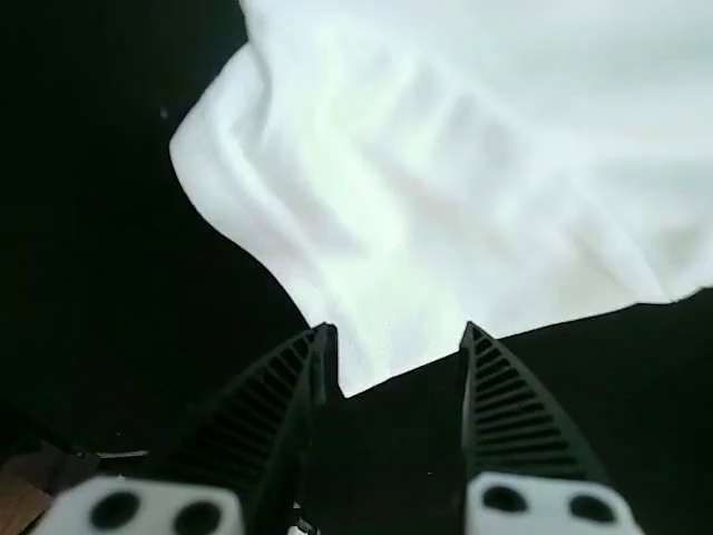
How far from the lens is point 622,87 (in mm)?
137

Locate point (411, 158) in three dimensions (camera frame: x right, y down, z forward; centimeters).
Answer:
(1.8, -3.0, 15.0)

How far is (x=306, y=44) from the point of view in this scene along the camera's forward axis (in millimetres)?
137

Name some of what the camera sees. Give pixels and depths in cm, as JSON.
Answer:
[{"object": "white shirt", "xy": [468, 168], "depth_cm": 15.1}]

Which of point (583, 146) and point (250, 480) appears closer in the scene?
point (250, 480)

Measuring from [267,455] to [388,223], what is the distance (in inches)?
3.58

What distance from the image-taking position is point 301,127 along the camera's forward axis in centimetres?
14.6

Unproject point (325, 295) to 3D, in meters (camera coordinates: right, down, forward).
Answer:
(-0.009, 0.013, 0.177)

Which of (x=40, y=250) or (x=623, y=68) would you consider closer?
(x=623, y=68)

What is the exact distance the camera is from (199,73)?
0.474 feet

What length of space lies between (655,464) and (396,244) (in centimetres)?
14.9

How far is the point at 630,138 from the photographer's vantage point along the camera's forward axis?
0.143m

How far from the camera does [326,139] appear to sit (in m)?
0.148

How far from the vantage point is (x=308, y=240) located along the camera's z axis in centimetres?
16.7

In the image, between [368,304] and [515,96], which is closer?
[515,96]

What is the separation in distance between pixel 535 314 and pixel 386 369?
5.8 centimetres

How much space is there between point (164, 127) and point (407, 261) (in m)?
0.087

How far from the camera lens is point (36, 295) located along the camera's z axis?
18.8 cm
